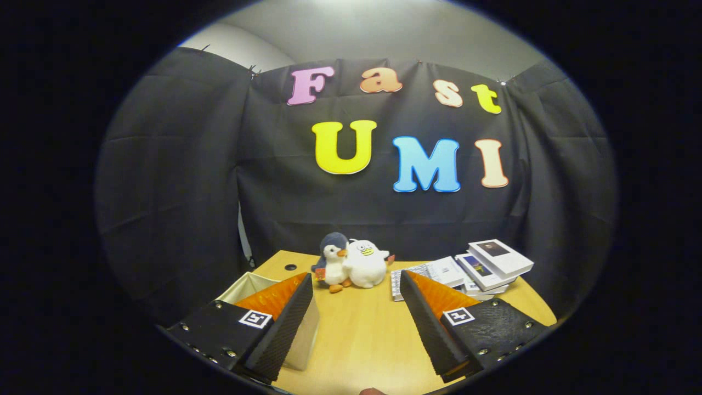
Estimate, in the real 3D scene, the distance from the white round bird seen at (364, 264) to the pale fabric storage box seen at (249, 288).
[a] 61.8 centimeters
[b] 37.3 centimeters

[b]

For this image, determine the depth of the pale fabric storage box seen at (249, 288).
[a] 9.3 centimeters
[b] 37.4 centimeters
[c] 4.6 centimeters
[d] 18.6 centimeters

[b]

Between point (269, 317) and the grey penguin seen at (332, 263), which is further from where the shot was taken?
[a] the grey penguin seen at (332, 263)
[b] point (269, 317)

[a]

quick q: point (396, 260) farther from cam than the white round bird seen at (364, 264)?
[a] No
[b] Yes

[b]

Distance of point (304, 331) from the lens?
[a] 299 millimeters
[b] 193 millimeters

[a]

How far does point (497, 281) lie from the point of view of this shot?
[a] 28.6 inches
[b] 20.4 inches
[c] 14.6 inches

[c]

